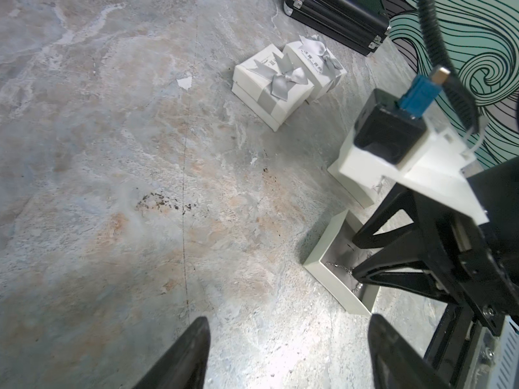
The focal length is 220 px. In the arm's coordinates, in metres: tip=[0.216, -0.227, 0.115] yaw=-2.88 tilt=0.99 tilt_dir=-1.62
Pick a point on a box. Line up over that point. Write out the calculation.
Box: pixel (250, 85)
Where the gripper would land: (235, 317)
Offset right in the image ~ -0.012 m (measured in the arm's xy plane; from this camera angle, the point appears right of the landing spot)
Offset up in the image ~ 0.222 m
Image right, in the arm's axes = (cos(yaw), sin(yaw)) = (cos(-2.88), sin(-2.88)) = (-0.966, -0.259)
Image up, in the arm's axes = (-sin(yaw), cos(yaw)) = (0.259, -0.966)
Move = offset right * image right + offset up * image up = -0.012 * (-0.966, -0.259) + 0.222 * (0.259, -0.966) = (0.069, -0.211) m
Goal = tip + move = (0.216, -0.227) + (0.069, -0.211) = (0.285, -0.438) m
Length of the move = sqrt(0.069**2 + (-0.211)**2) = 0.222 m
Lined up to begin with (within 0.02 m)? 0.222 >= 0.02, so no
